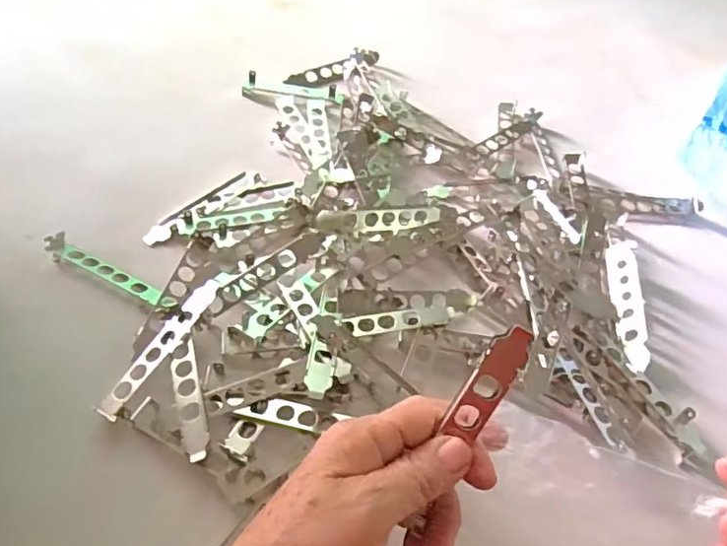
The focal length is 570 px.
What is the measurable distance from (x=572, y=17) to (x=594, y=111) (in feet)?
0.56

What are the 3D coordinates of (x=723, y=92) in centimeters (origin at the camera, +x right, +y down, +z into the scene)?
(32.7, -16.4, 51.4)

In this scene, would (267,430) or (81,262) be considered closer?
(267,430)

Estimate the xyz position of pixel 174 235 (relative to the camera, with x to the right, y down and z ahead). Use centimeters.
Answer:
(-15.9, -3.2, 47.8)

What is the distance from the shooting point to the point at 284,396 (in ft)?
1.28

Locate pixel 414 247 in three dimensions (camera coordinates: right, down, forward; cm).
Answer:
(4.3, -2.1, 48.2)

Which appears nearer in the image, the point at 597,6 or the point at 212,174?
the point at 212,174

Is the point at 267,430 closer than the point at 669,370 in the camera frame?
Yes

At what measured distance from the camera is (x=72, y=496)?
0.36m

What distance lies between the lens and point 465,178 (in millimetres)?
553

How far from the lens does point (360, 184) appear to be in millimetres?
518

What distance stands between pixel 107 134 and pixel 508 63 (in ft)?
1.57

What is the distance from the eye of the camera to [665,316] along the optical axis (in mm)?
476

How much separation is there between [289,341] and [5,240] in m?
0.26

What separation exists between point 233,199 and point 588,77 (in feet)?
1.53

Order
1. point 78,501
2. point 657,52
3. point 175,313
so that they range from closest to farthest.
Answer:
point 78,501
point 175,313
point 657,52

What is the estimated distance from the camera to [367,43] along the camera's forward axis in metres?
0.72

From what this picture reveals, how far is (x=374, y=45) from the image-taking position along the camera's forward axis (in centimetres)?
71.9

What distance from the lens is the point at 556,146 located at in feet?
1.95

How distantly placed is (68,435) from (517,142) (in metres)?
0.48

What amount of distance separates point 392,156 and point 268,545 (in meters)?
0.39

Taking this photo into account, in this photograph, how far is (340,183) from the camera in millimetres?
525

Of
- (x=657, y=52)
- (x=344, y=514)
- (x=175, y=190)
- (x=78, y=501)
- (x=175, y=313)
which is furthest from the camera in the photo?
(x=657, y=52)
